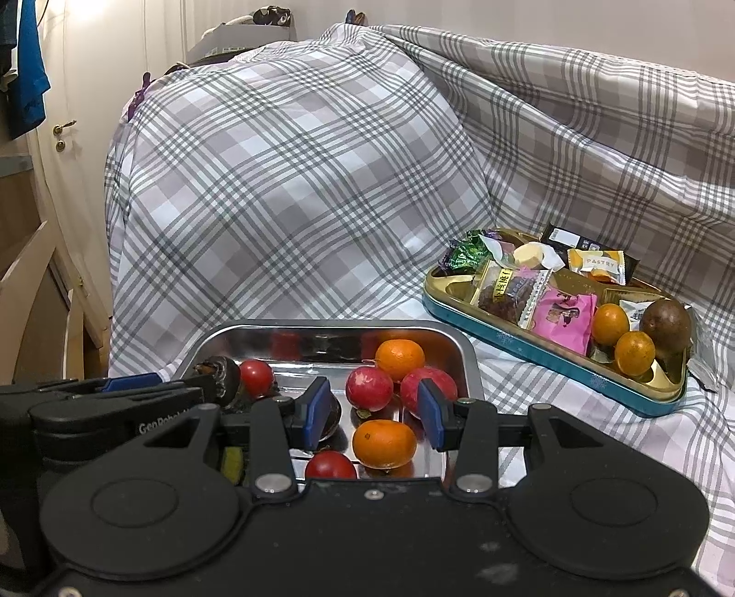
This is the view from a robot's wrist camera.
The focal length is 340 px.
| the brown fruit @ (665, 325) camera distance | 23.6 centimetres |
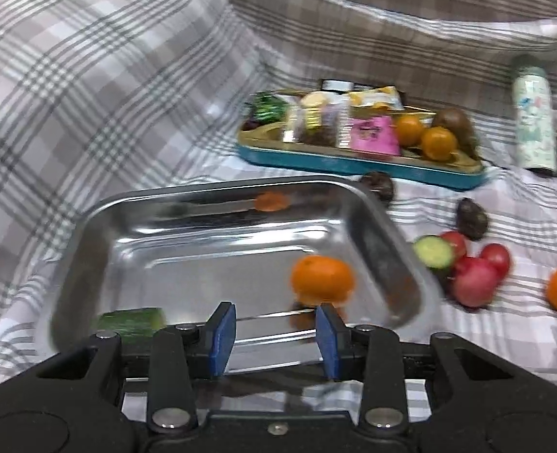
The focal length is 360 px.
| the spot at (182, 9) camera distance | 41.7 centimetres |
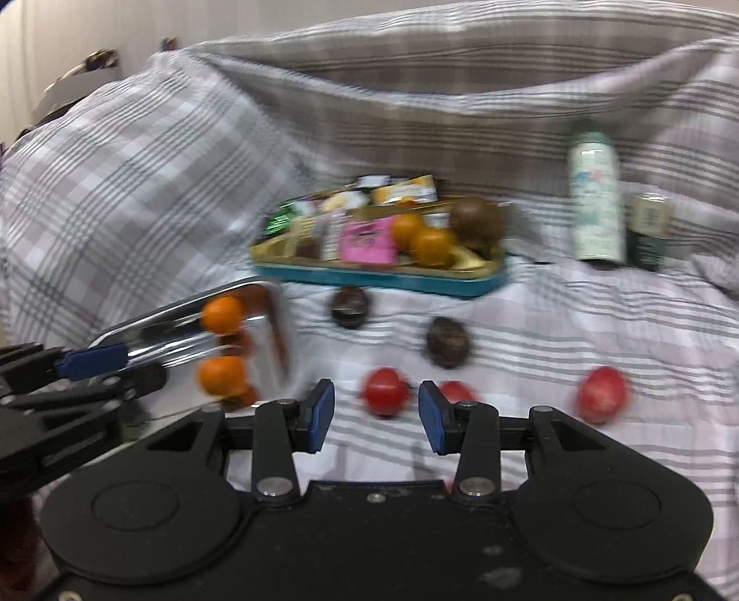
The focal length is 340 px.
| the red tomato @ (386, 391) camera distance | 22.4 centimetres |
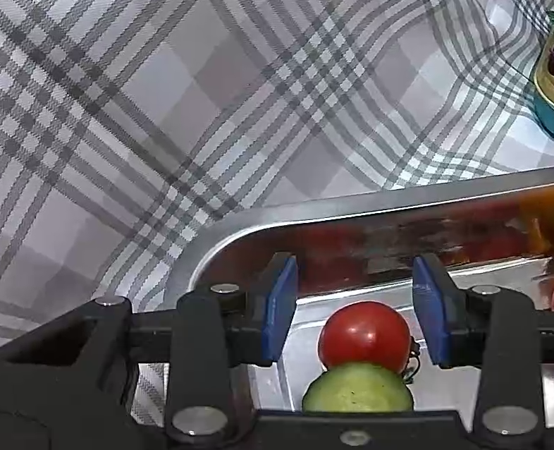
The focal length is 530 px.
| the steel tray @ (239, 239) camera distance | 21.8 centimetres |
